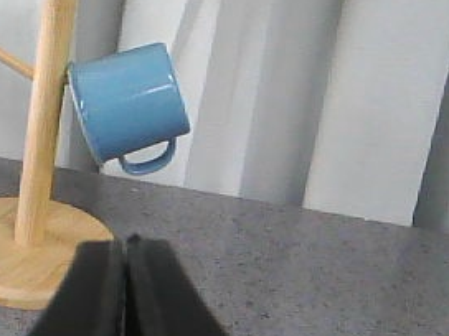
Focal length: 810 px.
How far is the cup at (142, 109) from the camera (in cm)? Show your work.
Real size ≈ 6.8 cm
Endpoints: (81, 126), (182, 98)
Size in the image = √((182 − 81)² + (126 − 98)²) = 105 px
Distance from the camera = focal length × real size ÷ size in the image = 810 × 6.8 ÷ 105 = 52.5 cm
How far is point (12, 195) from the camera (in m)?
0.661
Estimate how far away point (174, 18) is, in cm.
66.2
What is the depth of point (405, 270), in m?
0.639
